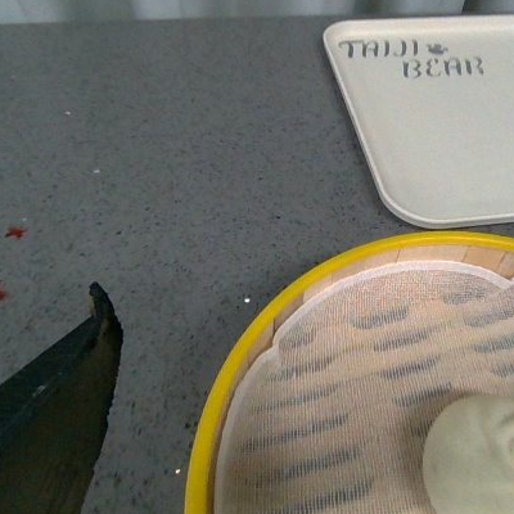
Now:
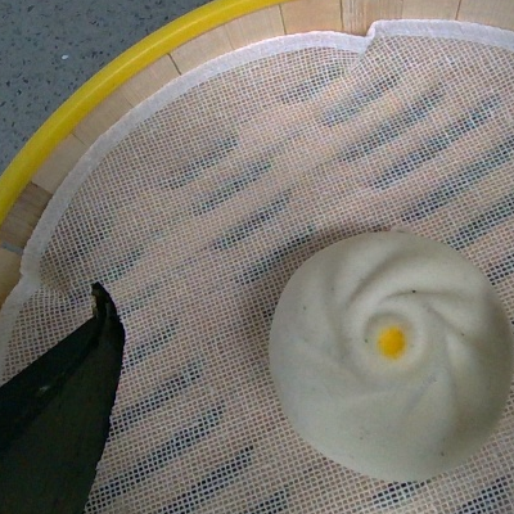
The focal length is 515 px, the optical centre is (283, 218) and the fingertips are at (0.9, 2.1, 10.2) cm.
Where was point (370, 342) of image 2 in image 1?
[513, 452]
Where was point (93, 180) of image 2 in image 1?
[323, 304]
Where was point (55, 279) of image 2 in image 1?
[280, 356]
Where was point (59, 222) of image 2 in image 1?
[297, 322]
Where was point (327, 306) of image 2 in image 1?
[482, 425]
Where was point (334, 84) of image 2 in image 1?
[478, 301]
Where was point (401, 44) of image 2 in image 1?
out of view
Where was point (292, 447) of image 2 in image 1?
out of view
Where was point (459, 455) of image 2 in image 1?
out of view
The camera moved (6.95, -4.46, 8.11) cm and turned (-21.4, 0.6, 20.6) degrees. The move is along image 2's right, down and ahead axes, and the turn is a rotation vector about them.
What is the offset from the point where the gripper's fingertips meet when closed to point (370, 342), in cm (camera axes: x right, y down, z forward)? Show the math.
Match in image 1: (513, 452)
Lens distortion: small
Without the rotation = (513, 452) rotated by (21.4, -0.6, -20.6) degrees = (523, 163)
Disparity in y = 163 - 342 = -179 px
Pixels from centre = 163 - 218 = -55 px
Depth = (focal length * move down - pixels from centre * move ahead) / disparity = (515 * (-4.46) - (-55) * 8.11) / (-179) = (-2296.9 - (-446.05)) / (-179) = -1850.85 / (-179) = 10.3 cm
Right of the camera = (x - centre x) * depth / focal length = (370 - 283) * 10.3 / 515 = 1.7 cm
Down from the camera = (y - centre y) * depth / focal length = (342 - 218) * 10.3 / 515 = 2.5 cm
Offset = (right, down, depth) - fingertips = (1.7, 2.5, 10.3) - (0.9, 2.1, 10.2) = (0.8, 0.4, 0.1) cm
Would closing now pinch that exact spot? yes
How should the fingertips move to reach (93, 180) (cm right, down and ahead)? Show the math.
Match in image 1: (323, 304)
Lens distortion: small
Without the rotation = (323, 304) rotated by (21.4, -0.6, -20.6) degrees = (311, 94)
Disparity in x = 311 - 93 = 218 px
Pixels from centre = 311 - 283 = 28 px
Depth = (focal length * move right - pixels from centre * move ahead) / disparity = (515 * 6.95 - 28 * 8.11) / 218 = (3579.25 - 227.08) / 218 = 3352.17 / 218 = 15.4 cm
Right of the camera = (x - centre x) * depth / focal length = (93 - 283) * 15.4 / 515 = -5.7 cm
Down from the camera = (y - centre y) * depth / focal length = (180 - 218) * 15.4 / 515 = -1.1 cm
Offset = (right, down, depth) - fingertips = (-5.7, -1.1, 15.4) - (0.9, 2.1, 10.2) = (-6.6, -3.2, 5.2) cm
Would closing now pinch that exact spot? no
